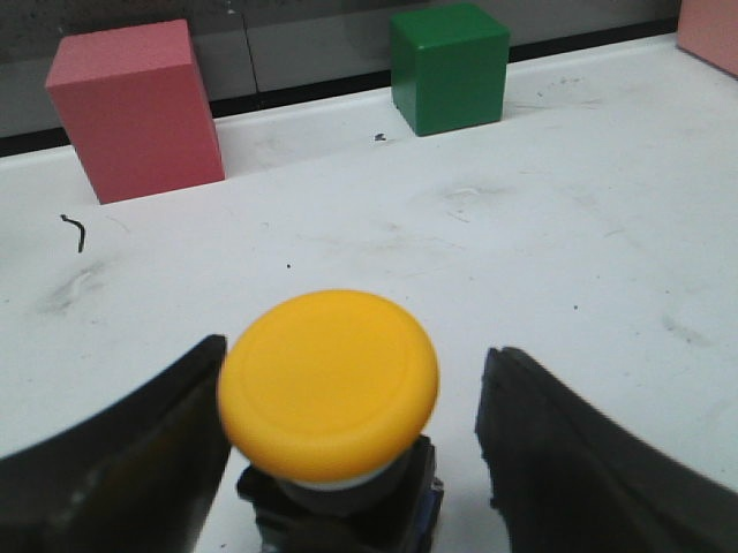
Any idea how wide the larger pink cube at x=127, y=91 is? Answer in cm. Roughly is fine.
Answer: 6 centimeters
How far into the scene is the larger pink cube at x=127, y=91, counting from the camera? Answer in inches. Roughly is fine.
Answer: 9 inches
